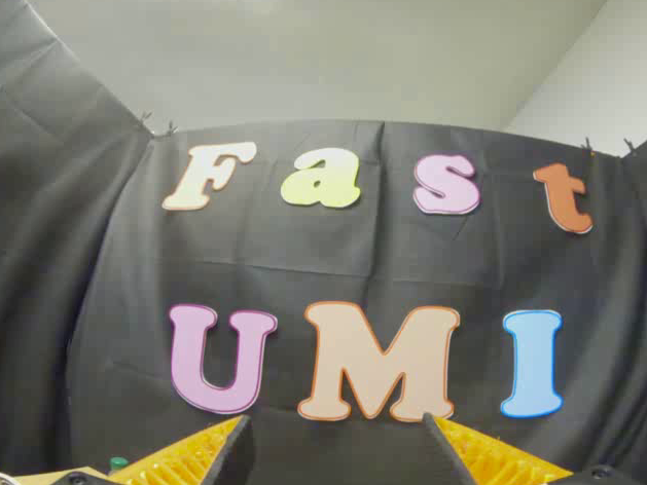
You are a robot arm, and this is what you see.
Q: Point [335, 194] from point [392, 191], distance?
A) 141 millimeters
B) 23 millimeters
C) 77 millimeters
D) 42 millimeters
A: A
Q: Point [368, 484] from point [373, 410], distance?
A) 91 millimeters
B) 42 millimeters
C) 197 millimeters
D) 430 millimeters
A: C
Q: Point [359, 256] from point [508, 103], distance?
A) 1019 millimeters
B) 480 millimeters
C) 226 millimeters
D) 2166 millimeters
A: D
Q: Ranking point [368, 484] and point [134, 421] by distance from the camera, which comes out farther?
A) point [368, 484]
B) point [134, 421]
A: B
Q: Would you say point [359, 256] or point [373, 410] is farther from the camera?
A) point [359, 256]
B) point [373, 410]
A: A
Q: Depth reading at point [335, 194]?
A) 835 millimeters
B) 1387 millimeters
A: A
Q: Which is closer to the camera if you compare point [392, 191] and point [508, 103]?
A) point [392, 191]
B) point [508, 103]
A: A
